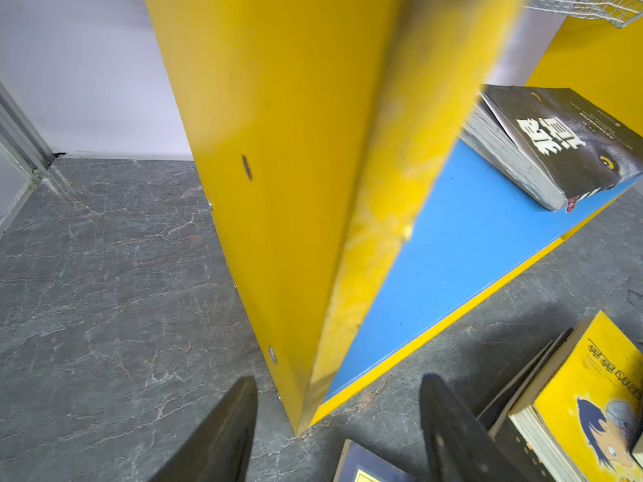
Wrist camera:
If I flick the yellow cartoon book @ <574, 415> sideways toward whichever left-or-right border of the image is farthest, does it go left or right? left
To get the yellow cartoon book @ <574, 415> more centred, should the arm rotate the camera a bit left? no
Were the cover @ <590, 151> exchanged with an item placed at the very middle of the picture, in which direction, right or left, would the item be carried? right
